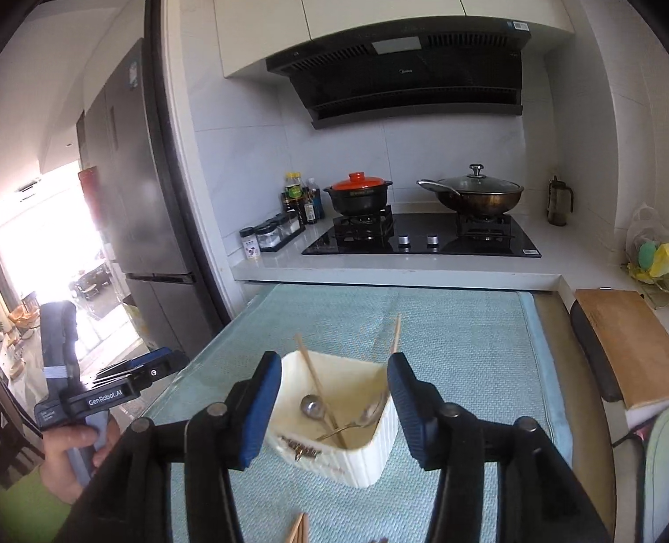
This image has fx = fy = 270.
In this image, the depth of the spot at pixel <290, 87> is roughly 1084 mm.
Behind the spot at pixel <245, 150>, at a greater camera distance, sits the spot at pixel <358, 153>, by 176 mm.
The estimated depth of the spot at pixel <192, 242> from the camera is 843 mm.
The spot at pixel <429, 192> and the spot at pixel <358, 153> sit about 359 mm from each other.
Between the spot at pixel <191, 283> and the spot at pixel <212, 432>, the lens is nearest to the spot at pixel <212, 432>.
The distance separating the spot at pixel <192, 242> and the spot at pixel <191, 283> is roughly 202 mm.
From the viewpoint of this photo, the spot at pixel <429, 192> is 1104 mm away.
